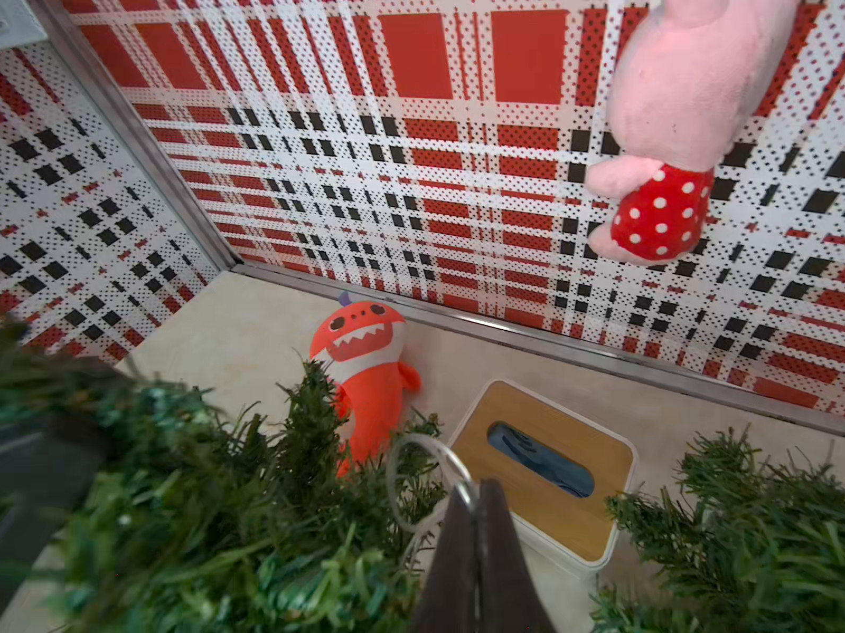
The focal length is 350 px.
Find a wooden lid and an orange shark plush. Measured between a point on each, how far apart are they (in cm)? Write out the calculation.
Wooden lid: pixel (573, 519), depth ≈ 33.3 cm
Orange shark plush: pixel (359, 339), depth ≈ 45.3 cm
Difference across the image ≈ 28.2 cm
Depth difference = 45.3 - 33.3 = 12.0 cm
Total distance = sqrt(difference across the image^2 + depth difference^2) = sqrt(28.2^2 + 12.0^2) = 30.6 cm
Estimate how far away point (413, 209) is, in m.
0.518
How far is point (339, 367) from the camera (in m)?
0.446
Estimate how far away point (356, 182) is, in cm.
51.8
